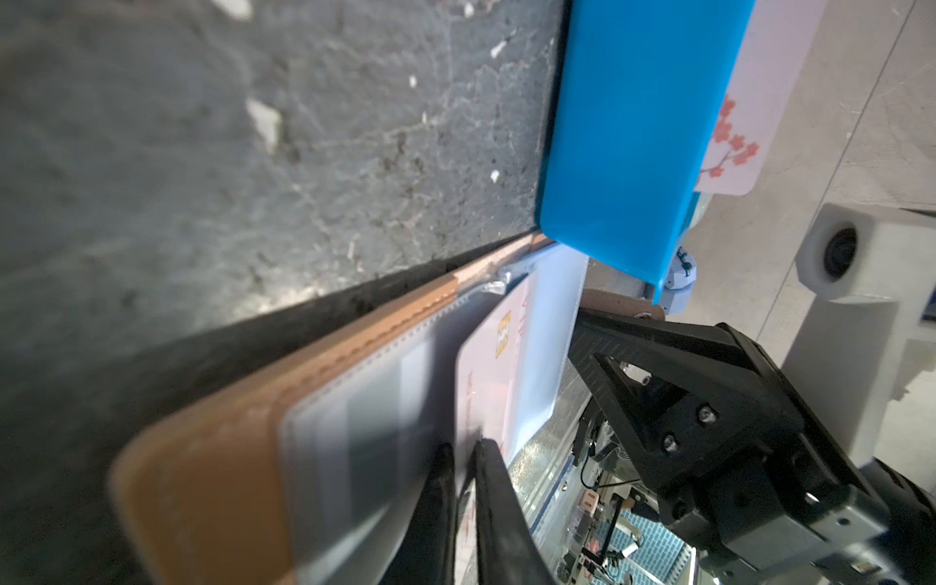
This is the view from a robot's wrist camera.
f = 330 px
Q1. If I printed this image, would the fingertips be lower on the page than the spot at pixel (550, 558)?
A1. no

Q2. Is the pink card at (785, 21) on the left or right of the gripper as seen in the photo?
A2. right

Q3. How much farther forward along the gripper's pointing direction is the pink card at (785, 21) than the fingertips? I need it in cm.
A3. 3.1

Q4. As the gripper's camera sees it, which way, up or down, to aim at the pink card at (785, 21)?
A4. up

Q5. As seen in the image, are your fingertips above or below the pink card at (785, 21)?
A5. below

